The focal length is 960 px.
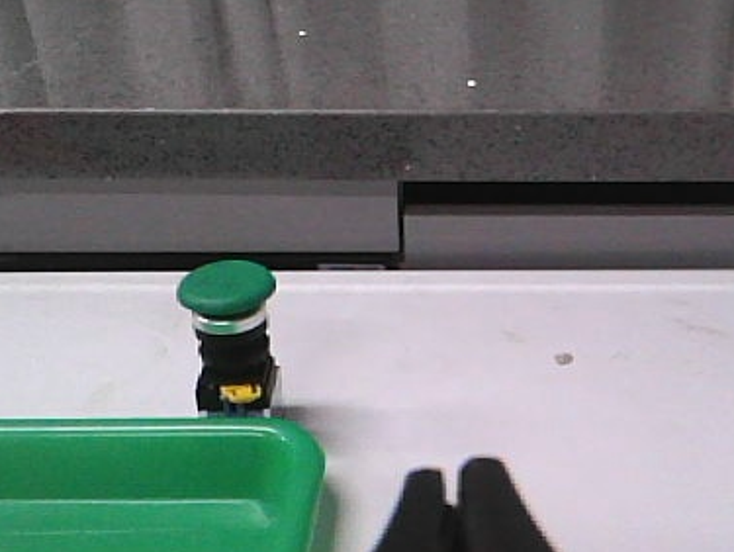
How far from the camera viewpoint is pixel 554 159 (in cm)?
50.8

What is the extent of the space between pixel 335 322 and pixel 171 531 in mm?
164

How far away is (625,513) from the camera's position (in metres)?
0.372

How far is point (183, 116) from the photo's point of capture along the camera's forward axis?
0.518 m

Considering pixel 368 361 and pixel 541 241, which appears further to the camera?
pixel 541 241

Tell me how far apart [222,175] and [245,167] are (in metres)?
0.014

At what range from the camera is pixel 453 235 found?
55.4 centimetres

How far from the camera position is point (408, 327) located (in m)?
0.503

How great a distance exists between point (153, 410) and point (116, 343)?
0.221 feet

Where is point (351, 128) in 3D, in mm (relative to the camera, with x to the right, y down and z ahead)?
(-8, -78, 512)

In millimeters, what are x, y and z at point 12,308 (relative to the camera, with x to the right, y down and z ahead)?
(-191, 17, 544)

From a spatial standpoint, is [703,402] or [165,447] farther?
[703,402]

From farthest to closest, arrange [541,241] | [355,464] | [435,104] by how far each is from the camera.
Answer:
[541,241], [435,104], [355,464]

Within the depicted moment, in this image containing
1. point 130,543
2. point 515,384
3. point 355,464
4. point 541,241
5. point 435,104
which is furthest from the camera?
point 541,241

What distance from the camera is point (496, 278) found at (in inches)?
21.45

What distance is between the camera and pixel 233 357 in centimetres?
39.2

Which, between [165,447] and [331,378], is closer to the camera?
[165,447]

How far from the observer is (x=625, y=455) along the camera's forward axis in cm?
40.2

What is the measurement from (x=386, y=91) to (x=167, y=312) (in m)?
0.170

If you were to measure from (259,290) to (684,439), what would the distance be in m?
0.192

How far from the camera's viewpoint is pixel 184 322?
52.2 cm

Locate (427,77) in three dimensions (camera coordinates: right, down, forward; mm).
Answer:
(35, -115, 558)

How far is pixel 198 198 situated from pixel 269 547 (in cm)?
24.3
